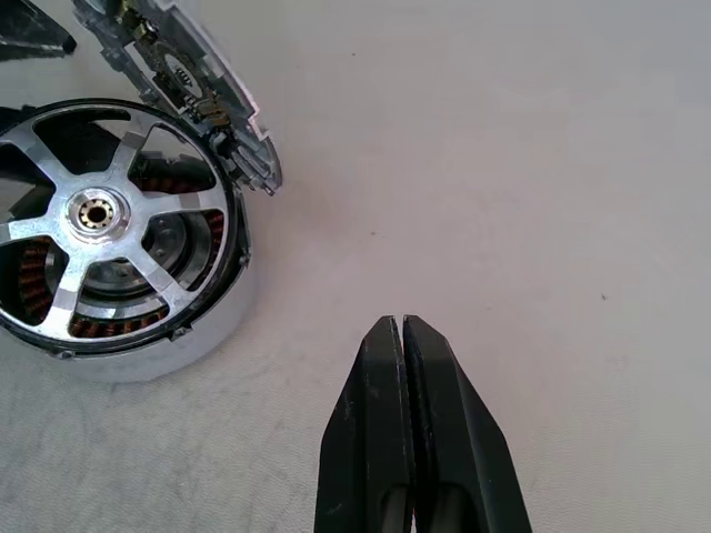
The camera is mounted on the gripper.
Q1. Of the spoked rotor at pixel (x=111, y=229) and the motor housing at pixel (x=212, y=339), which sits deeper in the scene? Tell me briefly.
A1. The motor housing.

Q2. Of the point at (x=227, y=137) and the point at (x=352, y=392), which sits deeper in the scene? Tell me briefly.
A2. The point at (x=227, y=137).

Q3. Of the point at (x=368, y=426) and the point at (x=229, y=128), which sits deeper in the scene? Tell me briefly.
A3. The point at (x=229, y=128).

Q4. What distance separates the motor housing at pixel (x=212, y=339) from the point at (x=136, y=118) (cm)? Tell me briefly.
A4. roughly 8.0 cm

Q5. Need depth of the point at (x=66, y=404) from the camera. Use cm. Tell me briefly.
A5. Approximately 15.5 cm.

